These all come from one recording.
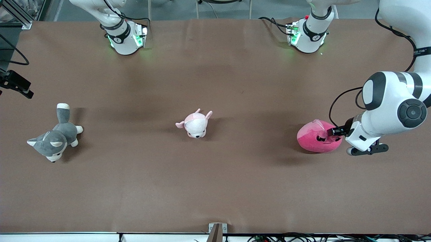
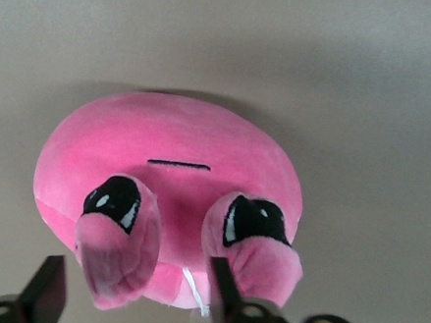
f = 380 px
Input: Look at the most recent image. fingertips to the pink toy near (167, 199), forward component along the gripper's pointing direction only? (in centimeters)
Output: About 3.4 cm, forward only.
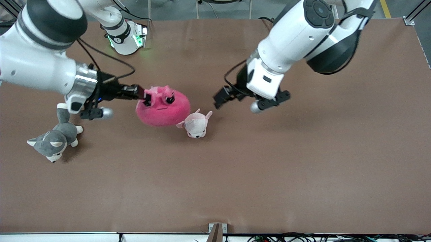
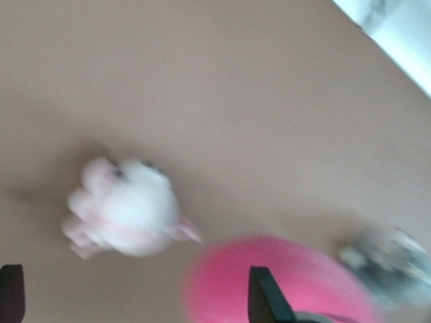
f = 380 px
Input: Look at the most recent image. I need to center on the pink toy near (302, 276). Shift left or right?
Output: Right!
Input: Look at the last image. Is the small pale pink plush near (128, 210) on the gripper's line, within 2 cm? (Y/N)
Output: N
